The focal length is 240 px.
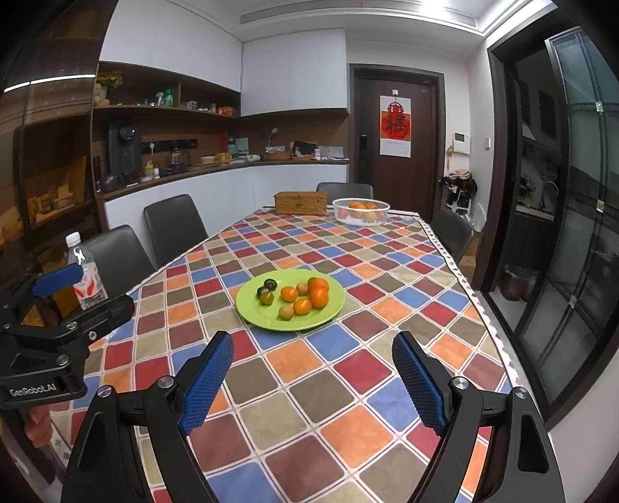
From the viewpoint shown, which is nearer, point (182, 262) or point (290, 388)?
point (290, 388)

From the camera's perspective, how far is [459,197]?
1.839 meters

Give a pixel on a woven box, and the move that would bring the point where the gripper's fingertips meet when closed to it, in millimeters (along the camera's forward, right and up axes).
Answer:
(300, 202), offset (1000, -62, 346)

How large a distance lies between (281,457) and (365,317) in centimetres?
30.0

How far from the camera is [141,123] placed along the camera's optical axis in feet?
3.747

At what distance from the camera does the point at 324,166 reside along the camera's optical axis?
2.022 meters

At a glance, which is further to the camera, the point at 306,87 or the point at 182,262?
the point at 306,87

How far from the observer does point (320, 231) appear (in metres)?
0.914

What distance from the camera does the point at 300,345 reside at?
0.378 meters

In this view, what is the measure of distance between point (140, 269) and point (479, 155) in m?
2.622

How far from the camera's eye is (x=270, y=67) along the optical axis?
5.371ft

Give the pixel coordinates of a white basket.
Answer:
[361, 221]

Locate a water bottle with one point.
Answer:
(87,276)

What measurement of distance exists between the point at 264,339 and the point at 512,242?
2.145 meters

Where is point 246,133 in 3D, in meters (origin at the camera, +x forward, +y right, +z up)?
(2.233, -0.729, 1.447)

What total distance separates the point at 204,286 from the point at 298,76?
2.086 m

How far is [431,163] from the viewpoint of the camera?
2.174 meters

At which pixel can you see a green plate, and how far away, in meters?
[247,309], 0.440 meters

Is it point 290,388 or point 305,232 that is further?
point 305,232

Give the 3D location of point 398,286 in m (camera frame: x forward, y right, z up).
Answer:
(0.540, 0.202, -0.049)

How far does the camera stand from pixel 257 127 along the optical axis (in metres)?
2.186
